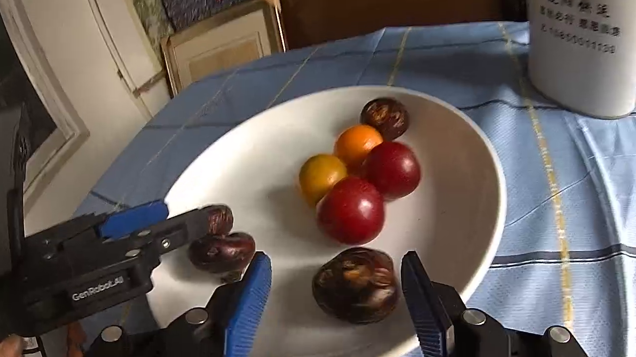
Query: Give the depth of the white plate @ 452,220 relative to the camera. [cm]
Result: 17.3
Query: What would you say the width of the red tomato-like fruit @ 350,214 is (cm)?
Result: 3.7
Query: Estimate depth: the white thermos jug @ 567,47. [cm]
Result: 19.6
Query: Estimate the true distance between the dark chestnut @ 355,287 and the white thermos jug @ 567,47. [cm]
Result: 26.9
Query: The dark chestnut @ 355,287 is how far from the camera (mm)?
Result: 141
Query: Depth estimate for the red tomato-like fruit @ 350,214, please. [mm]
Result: 166
